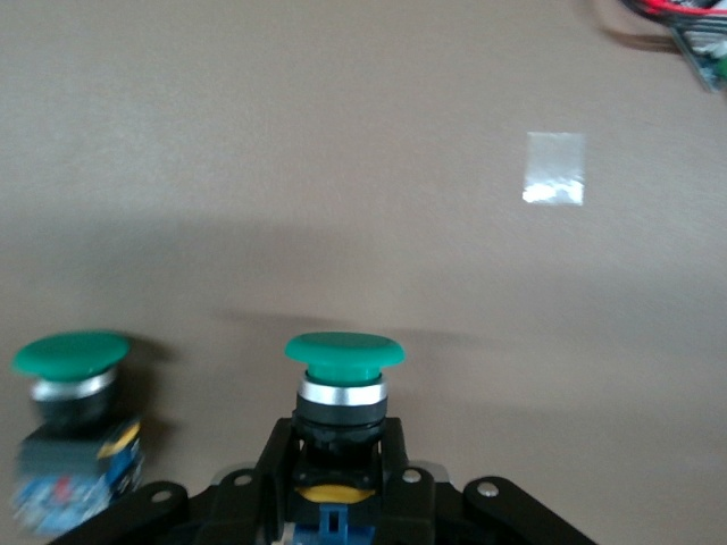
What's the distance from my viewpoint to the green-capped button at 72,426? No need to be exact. 18 cm
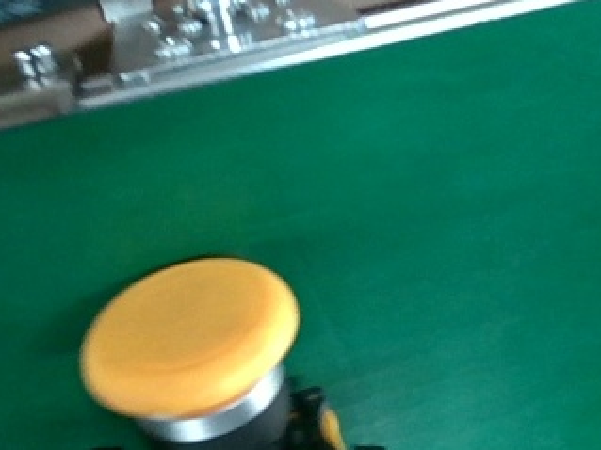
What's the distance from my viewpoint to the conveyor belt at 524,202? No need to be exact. 16 cm
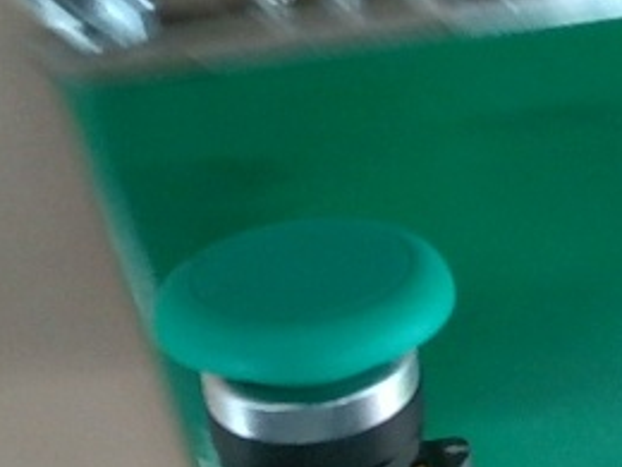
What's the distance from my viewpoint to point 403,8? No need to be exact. 18 cm
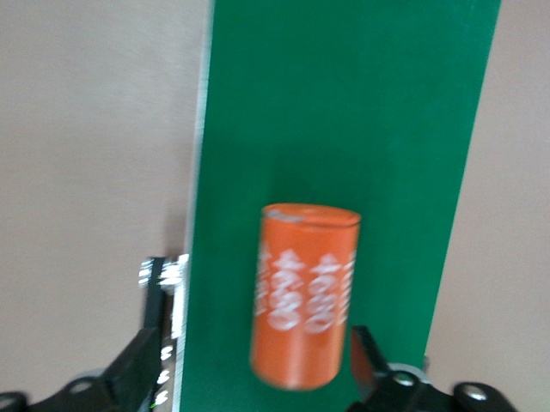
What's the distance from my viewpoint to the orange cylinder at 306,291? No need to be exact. 14 cm
